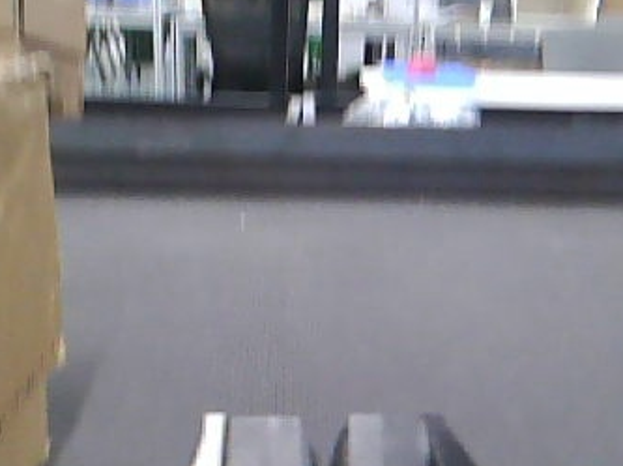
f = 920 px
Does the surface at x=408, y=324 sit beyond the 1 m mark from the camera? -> Nope.
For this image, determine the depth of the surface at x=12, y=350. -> Somewhere near 0.366 m.
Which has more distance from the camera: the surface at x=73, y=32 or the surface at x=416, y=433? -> The surface at x=73, y=32 is more distant.
